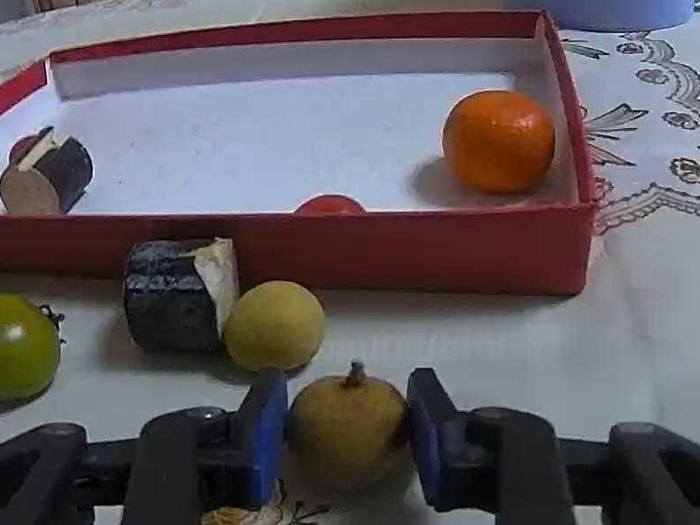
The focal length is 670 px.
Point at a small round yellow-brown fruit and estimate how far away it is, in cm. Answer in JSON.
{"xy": [348, 431], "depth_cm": 12.5}
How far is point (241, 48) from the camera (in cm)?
38.2
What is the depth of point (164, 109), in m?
0.375
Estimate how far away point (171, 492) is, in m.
0.073
